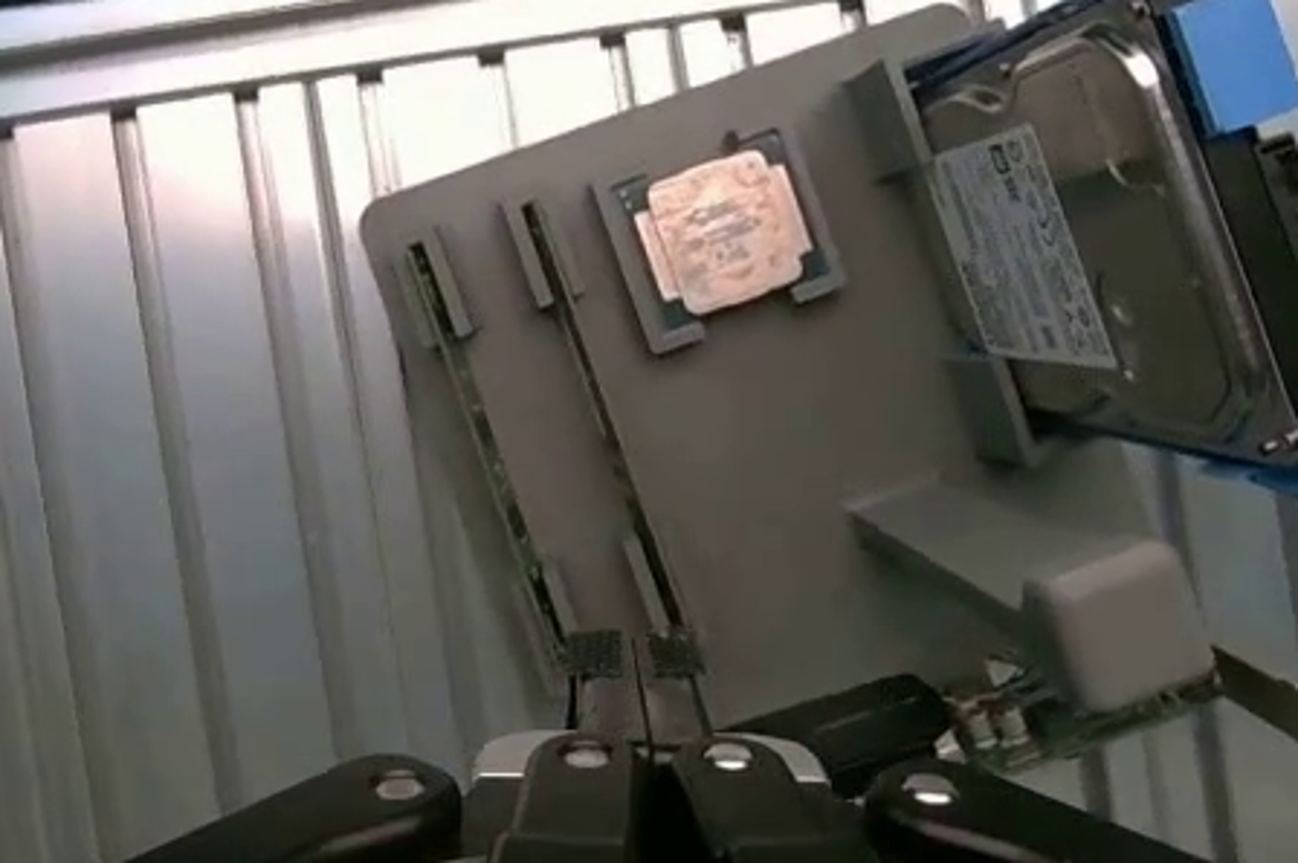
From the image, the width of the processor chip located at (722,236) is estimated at 2 inches.
